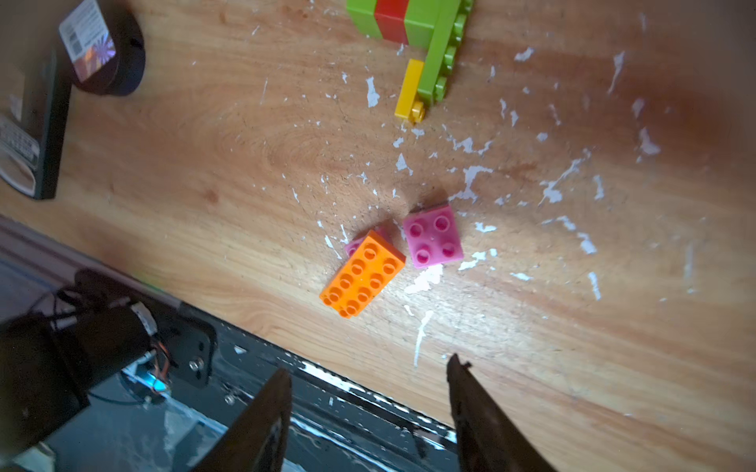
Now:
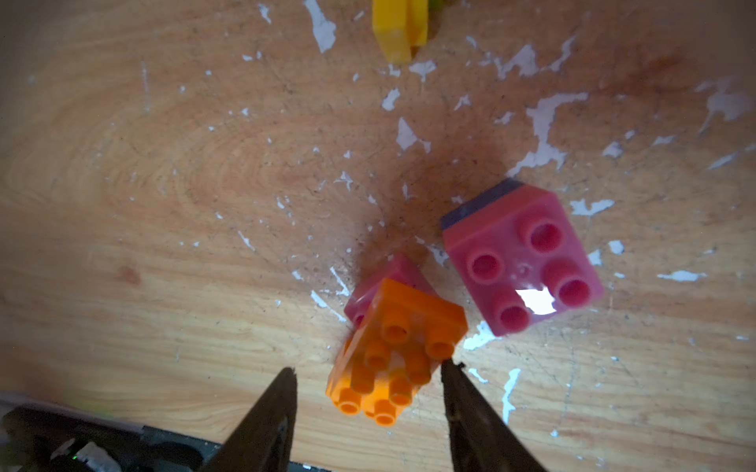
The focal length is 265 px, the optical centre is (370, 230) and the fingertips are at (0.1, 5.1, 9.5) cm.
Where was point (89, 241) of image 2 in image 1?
[192, 167]
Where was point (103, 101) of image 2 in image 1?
[234, 89]
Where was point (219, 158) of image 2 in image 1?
[295, 143]
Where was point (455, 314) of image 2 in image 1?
[400, 255]
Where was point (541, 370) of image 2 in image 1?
[444, 314]
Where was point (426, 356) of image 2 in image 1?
[382, 274]
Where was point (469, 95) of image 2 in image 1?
[437, 153]
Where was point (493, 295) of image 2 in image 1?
[416, 248]
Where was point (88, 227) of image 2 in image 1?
[194, 159]
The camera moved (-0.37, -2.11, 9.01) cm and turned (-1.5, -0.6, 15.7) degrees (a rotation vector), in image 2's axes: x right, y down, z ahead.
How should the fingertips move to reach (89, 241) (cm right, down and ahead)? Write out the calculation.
Same point in image 1: (192, 167)
Lens distortion: small
Corrected for the turn = (192, 167) rotated by (1.5, 0.6, -15.7) degrees = (184, 210)
Shift in x = 184 - 89 = 95 px
Pixels from centre = 184 - 370 = -186 px
Depth = (focal length * move right - pixels from centre * move ahead) / shift = (265 * (-0.37) - (-186) * 9.01) / 95 = (-98.05 - (-1675.86)) / 95 = 1577.81 / 95 = 16.6 cm
Right of the camera = (x - centre x) * depth / focal length = (89 - 370) * 16.6 / 265 = -17.6 cm
Down from the camera = (y - centre y) * depth / focal length = (241 - 230) * 16.6 / 265 = 0.7 cm
From the fingertips = (right, down, depth) - fingertips = (-17.6, 0.7, 16.6) - (0.1, 5.1, 9.5) = (-17.7, -4.4, 7.1) cm
Between the fingers? no
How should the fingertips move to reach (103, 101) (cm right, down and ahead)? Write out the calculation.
Same point in image 1: (234, 89)
Lens distortion: small
Corrected for the turn = (234, 89) rotated by (1.5, 0.6, -15.7) degrees = (202, 123)
Shift in x = 202 - 103 = 99 px
Pixels from centre = 202 - 370 = -168 px
Depth = (focal length * move right - pixels from centre * move ahead) / shift = (265 * (-0.37) - (-168) * 9.01) / 99 = (-98.05 - (-1513.68)) / 99 = 1415.63 / 99 = 14.3 cm
Right of the camera: about -14.5 cm
Down from the camera: about -6.5 cm
From the fingertips = (right, down, depth) - fingertips = (-14.5, -6.5, 14.3) - (0.1, 5.1, 9.5) = (-14.6, -11.6, 4.8) cm
Between the fingers? no
